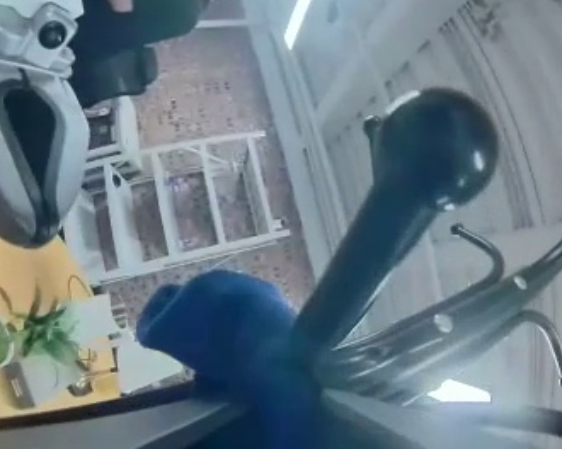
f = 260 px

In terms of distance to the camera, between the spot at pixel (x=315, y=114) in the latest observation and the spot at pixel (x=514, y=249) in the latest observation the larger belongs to the spot at pixel (x=315, y=114) in the latest observation.
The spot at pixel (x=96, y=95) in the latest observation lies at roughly 6.1 ft from the camera.
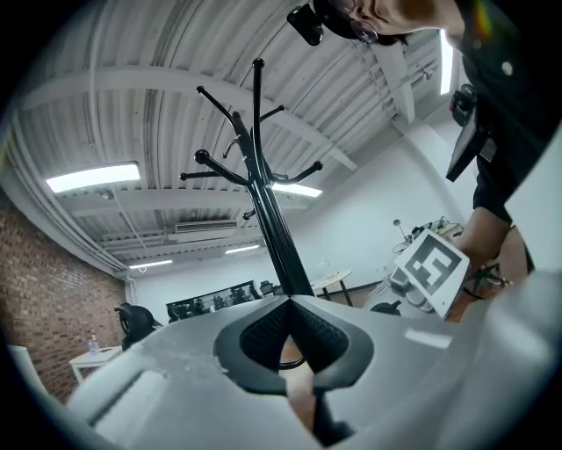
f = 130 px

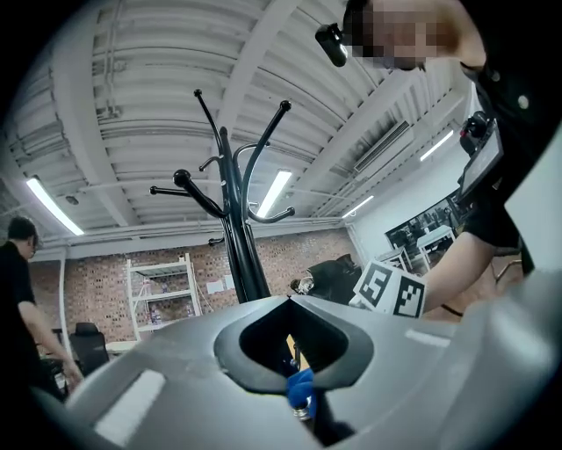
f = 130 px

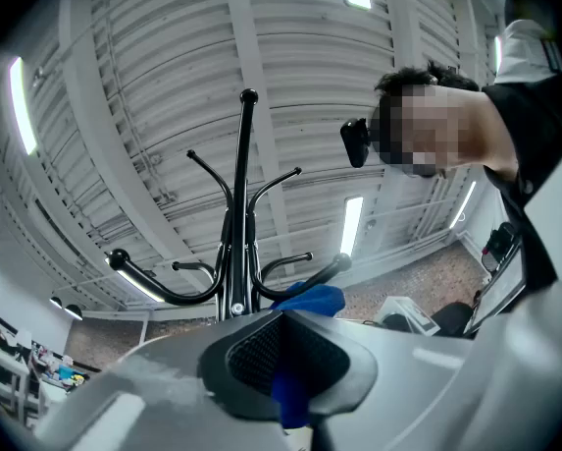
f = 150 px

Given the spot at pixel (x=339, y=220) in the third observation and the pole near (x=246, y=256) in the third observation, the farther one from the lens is the spot at pixel (x=339, y=220) in the third observation.
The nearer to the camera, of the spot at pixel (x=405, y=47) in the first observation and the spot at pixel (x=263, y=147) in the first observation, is the spot at pixel (x=405, y=47) in the first observation.
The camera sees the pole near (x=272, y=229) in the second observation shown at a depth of 0.7 ft.
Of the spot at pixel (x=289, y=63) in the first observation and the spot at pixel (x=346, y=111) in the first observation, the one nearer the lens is the spot at pixel (x=346, y=111) in the first observation.
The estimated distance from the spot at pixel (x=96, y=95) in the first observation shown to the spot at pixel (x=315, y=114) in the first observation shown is 7.0 ft.
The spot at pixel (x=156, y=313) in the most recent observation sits 8.4 ft from the camera.
